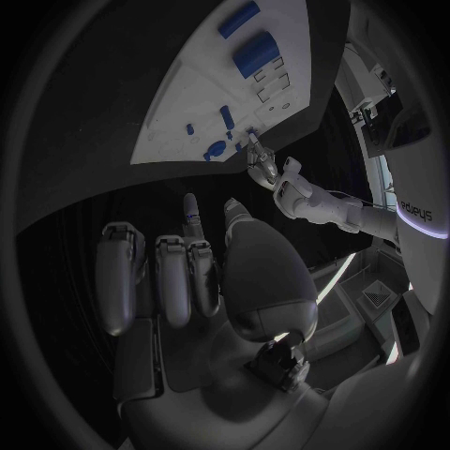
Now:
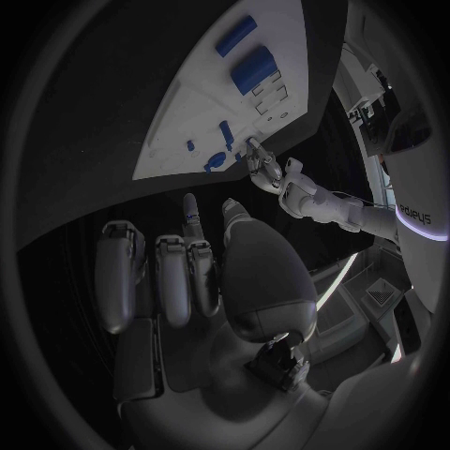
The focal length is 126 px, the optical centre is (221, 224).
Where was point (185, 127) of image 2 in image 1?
[185, 110]
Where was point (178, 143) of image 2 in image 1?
[178, 127]
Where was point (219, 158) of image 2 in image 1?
[219, 147]
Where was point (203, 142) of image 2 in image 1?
[203, 126]
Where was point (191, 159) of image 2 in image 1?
[191, 146]
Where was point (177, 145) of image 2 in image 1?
[177, 129]
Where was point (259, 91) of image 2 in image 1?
[261, 77]
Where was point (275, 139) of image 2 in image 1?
[276, 131]
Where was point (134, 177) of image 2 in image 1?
[132, 161]
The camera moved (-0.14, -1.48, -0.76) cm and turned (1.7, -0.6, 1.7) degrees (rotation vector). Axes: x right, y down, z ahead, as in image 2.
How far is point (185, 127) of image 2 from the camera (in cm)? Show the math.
Match in image 1: (185, 110)
Lens distortion: too large to triangulate
Depth by eye ≈ 18.5 cm
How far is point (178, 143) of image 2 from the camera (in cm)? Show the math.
Match in image 1: (178, 127)
Lens distortion: too large to triangulate
Depth by eye ≈ 21.3 cm
